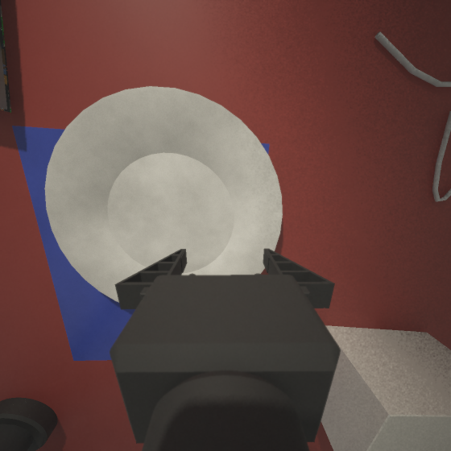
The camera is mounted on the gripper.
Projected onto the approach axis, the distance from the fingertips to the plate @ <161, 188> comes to 43 mm.
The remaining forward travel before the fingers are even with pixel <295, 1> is 58 mm.
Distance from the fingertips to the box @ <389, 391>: 212 mm.
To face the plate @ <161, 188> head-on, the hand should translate 63 mm to the left and 53 mm up.
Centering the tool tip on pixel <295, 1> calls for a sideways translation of 58 mm to the right.
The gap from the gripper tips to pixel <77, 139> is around 161 mm.
